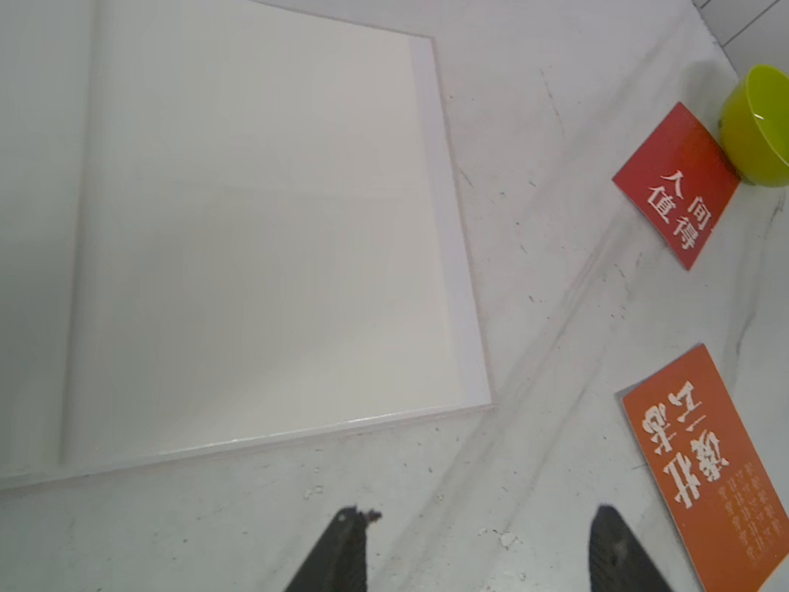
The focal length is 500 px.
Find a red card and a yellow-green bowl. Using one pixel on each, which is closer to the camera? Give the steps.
Red card: pixel (675, 179), depth ≈ 41.9 cm
Yellow-green bowl: pixel (774, 105), depth ≈ 48.4 cm
Compare the depths: 41.9 < 48.4
Answer: red card
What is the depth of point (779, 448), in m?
0.374
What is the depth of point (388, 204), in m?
0.289
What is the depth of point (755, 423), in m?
0.371
